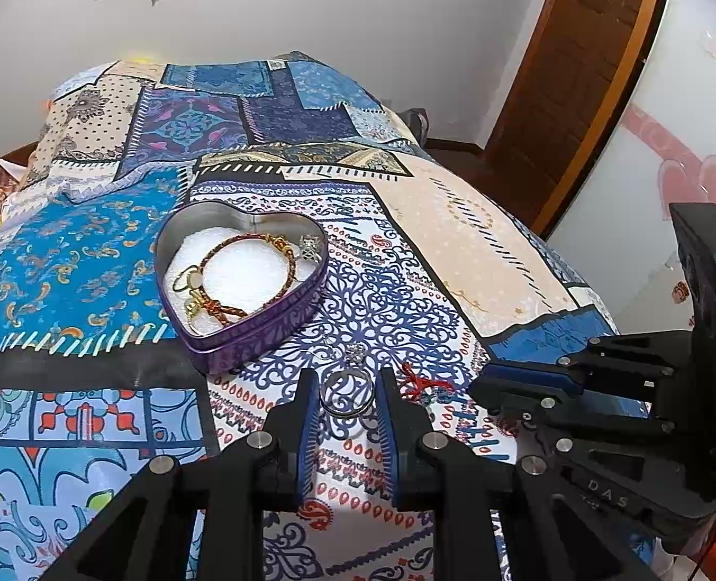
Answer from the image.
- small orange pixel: Small orange not visible
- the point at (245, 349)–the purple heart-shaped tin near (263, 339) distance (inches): 0.4
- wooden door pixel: (576, 78)
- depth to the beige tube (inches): Not in frame
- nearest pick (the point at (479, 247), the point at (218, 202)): point at (218, 202)
